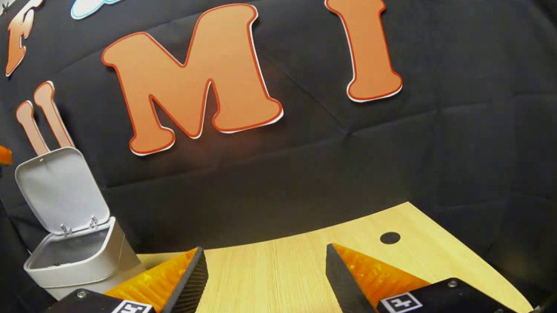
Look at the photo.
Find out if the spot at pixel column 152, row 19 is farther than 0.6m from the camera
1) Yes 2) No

2)

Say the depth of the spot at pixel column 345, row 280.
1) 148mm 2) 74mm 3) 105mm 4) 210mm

3)

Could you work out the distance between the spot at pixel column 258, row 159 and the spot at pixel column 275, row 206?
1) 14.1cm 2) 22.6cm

1)

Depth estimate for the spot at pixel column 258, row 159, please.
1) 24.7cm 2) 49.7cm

2)

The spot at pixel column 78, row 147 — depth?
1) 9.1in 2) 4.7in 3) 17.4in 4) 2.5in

3)

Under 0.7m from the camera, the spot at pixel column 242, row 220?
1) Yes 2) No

1)

